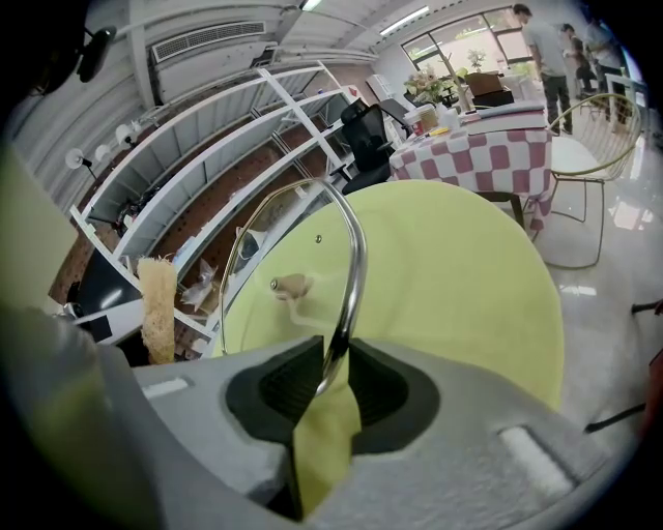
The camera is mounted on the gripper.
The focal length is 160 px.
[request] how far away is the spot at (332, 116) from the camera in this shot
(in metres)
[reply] The spot at (332, 116) has a depth from the camera of 1.97 meters.
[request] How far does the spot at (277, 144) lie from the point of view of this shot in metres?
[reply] The distance between the lens and the spot at (277, 144) is 1.69 meters.
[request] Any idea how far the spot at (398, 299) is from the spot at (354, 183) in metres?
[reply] The distance of the spot at (398, 299) from the spot at (354, 183) is about 1.51 meters.
